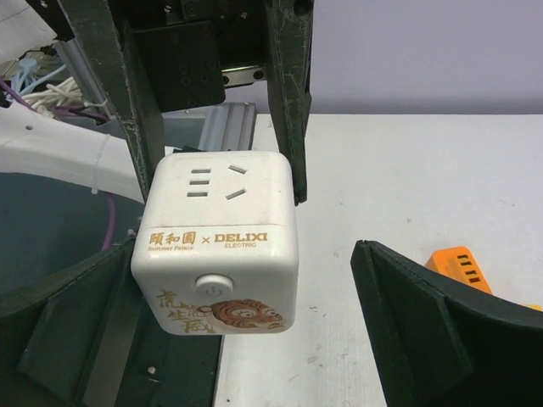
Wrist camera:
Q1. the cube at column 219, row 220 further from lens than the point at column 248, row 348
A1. no

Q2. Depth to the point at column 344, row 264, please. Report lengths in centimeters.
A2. ~50.1 cm

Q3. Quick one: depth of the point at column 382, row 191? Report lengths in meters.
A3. ~0.568 m

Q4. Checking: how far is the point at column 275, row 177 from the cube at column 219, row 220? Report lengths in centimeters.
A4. ~2.7 cm

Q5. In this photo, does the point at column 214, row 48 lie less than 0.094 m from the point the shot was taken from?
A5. no

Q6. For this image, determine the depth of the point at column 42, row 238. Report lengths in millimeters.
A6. ~552 mm

